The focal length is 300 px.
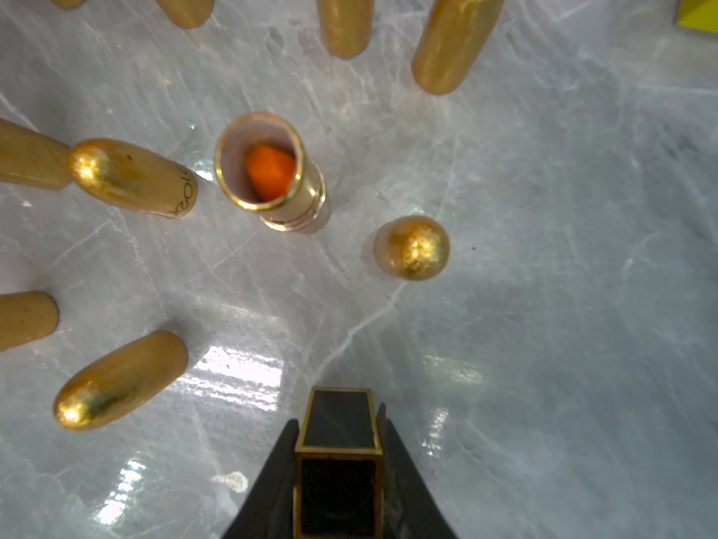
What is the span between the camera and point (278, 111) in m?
0.109

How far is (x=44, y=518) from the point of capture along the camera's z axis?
0.378 ft

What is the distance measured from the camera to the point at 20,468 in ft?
0.373

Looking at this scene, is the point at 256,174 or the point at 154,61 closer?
the point at 256,174

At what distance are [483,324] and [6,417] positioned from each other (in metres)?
0.190

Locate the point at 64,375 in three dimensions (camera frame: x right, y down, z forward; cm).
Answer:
(-11.6, 3.9, 11.2)

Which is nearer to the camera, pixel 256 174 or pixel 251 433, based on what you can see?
pixel 256 174

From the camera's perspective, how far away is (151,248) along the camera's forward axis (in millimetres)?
110

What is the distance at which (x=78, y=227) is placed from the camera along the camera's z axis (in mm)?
109

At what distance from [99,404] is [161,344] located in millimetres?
26

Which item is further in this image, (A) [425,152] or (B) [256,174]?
(A) [425,152]

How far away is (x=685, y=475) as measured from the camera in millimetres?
119

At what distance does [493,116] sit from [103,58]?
0.146 metres

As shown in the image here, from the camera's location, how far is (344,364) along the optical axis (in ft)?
0.375

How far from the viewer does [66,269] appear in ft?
0.360

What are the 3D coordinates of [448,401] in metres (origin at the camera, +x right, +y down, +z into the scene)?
(0.033, 0.046, 0.116)

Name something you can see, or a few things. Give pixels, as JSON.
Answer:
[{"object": "black cap", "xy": [340, 485]}]

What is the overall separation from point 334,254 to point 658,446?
135 mm
